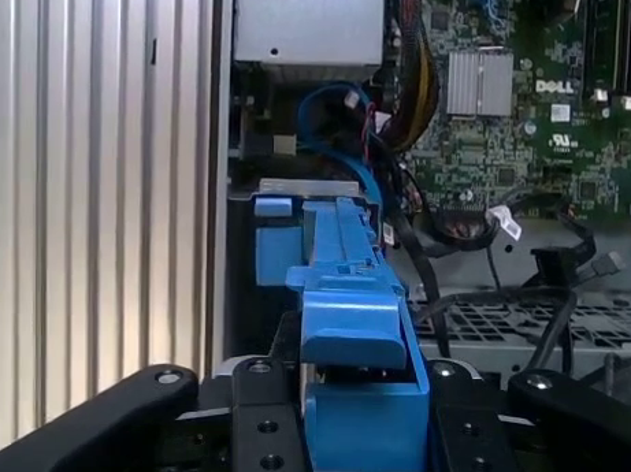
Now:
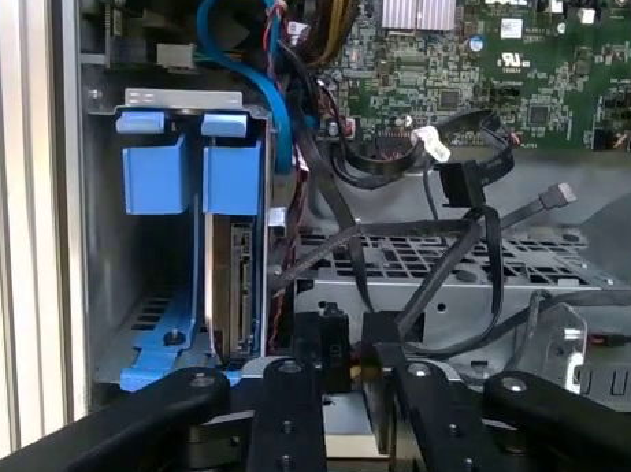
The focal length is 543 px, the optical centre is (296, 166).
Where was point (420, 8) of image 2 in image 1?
[480, 97]
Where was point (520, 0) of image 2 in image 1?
[567, 88]
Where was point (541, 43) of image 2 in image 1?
[587, 125]
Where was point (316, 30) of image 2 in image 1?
[400, 121]
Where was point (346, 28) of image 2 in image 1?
[427, 119]
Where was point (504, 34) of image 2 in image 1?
[554, 118]
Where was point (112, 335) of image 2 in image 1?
hidden
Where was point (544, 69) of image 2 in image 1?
[591, 148]
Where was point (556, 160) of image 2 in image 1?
[603, 230]
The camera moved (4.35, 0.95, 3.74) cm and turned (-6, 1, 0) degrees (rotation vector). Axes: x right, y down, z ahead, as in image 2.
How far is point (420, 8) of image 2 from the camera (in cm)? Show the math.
In image 1: (480, 97)
Lens distortion: small
Without the rotation = (480, 97) rotated by (6, -1, 0) degrees = (473, 39)
Shift in x = 473 - 420 = 53 px
Pixels from centre = 473 - 296 = 177 px
Depth = (focal length * move right - pixels from centre * move ahead) / shift = (543 * 4.35 - 177 * 3.74) / 53 = (2362.05 - 661.98) / 53 = 1700.07 / 53 = 32.1 cm
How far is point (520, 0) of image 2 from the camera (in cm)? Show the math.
In image 1: (567, 88)
Lens distortion: small
Without the rotation = (567, 88) rotated by (6, -1, 0) degrees = (561, 30)
Shift in x = 561 - 520 = 41 px
Pixels from centre = 561 - 296 = 265 px
Depth = (focal length * move right - pixels from centre * move ahead) / shift = (543 * 4.35 - 265 * 3.74) / 41 = (2362.05 - 991.1) / 41 = 1370.95 / 41 = 33.4 cm
